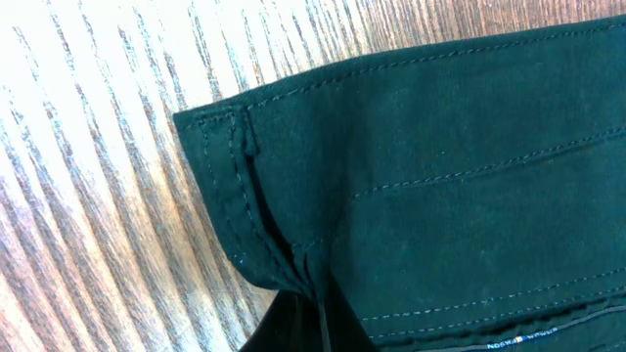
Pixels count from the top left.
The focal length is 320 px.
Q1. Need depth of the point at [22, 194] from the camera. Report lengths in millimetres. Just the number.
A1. 77

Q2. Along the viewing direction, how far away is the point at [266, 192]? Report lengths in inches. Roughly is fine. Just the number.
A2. 3

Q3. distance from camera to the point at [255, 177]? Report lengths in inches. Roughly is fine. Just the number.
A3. 3

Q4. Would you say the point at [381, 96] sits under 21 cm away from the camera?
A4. yes

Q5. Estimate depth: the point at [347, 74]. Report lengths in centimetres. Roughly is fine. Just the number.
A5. 8

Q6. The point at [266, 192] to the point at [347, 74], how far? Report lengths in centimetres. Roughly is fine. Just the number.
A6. 4

